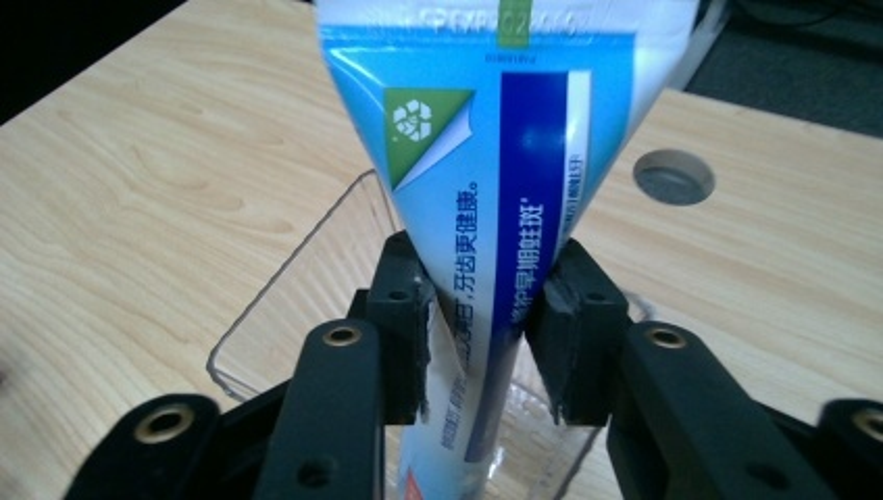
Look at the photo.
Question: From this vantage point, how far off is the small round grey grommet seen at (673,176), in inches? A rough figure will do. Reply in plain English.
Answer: The distance from the camera to the small round grey grommet seen at (673,176) is 12 in.

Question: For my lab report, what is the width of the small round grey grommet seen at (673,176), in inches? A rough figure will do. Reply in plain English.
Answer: A gripper closing on the small round grey grommet seen at (673,176) needs an opening of about 2 in.

